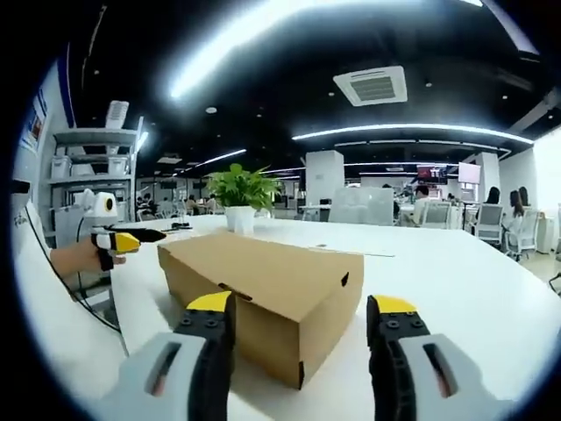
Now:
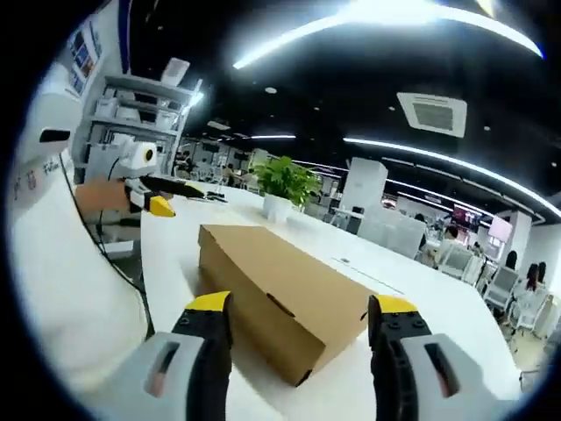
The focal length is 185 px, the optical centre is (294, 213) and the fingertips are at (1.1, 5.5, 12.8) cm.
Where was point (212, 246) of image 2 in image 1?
[173, 263]
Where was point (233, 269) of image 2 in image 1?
[198, 281]
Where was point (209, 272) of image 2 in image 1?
[179, 292]
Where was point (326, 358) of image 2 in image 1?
[322, 342]
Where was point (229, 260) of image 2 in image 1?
[192, 272]
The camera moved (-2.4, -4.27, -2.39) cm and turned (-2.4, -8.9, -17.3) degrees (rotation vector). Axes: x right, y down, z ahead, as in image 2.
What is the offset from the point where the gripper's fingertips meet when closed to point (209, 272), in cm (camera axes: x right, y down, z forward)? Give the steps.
Match in image 1: (179, 292)
Lens distortion: large, but it mostly cancels out here
Without the rotation = (179, 292) rotated by (2.4, 8.9, 17.3) degrees = (202, 247)
Parallax in y = 247 - 272 = -25 px
Pixels from centre = 247 - 213 = 34 px
Depth = (focal length * move down - pixels from centre * move ahead) / parallax = (185 * (-4.27) - 34 * (-2.39)) / (-25) = (-789.95 - (-81.26)) / (-25) = -708.69 / (-25) = 28.3 cm
Right of the camera ~ -14.6 cm
Down from the camera ~ 10.1 cm
Offset = (right, down, depth) - fingertips = (-14.6, 10.1, 28.3) - (1.1, 5.5, 12.8) = (-15.7, 4.6, 15.5) cm
Would the fingertips close on that exact spot? no
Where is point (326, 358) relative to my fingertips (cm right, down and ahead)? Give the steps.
Match in image 1: (322, 342)
Lens distortion: too large to triangulate
Depth ~ 14.5 cm
Right of the camera ~ 3.3 cm
Down from the camera ~ 14.9 cm
Offset = (right, down, depth) - fingertips = (3.3, 14.9, 14.5) - (1.1, 5.5, 12.8) = (2.2, 9.4, 1.7) cm
Would the fingertips close on that exact spot? no
